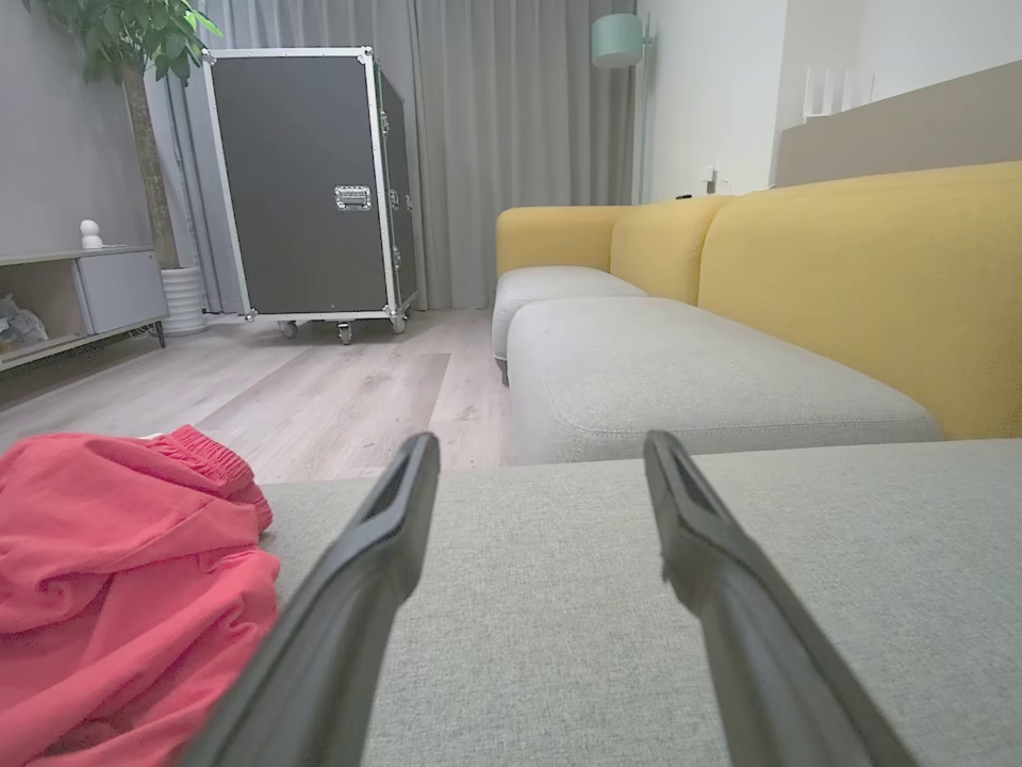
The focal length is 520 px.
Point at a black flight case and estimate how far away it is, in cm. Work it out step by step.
Position in the image: (305, 181)
Edge pixels: (297, 47), (336, 323)
Size in pixels = sqrt((336 - 297)**2 + (323 - 47)**2) = 279 px
Physical size ~ 119.5 cm
Depth = focal length * physical size / size in pixels = 520 * 119.5 / 279 = 222.7 cm
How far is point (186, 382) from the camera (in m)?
2.02
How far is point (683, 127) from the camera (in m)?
2.61
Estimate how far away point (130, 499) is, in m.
0.27
